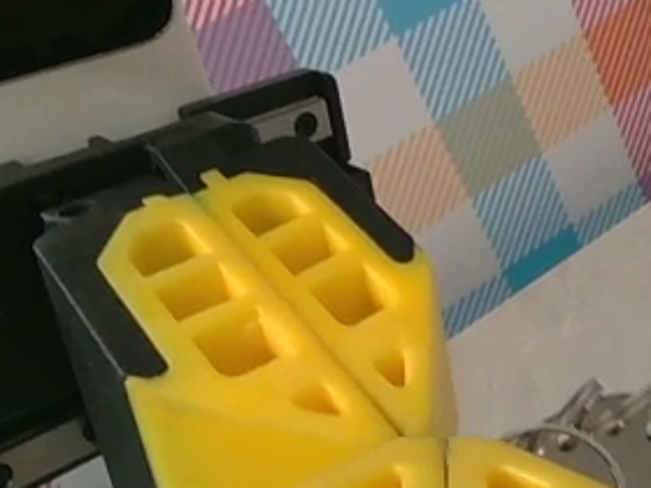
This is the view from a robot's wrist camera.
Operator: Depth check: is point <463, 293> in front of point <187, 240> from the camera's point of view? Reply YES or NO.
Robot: NO
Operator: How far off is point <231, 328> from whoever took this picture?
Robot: Around 5.3 inches
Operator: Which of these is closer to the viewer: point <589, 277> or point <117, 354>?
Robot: Point <117, 354>
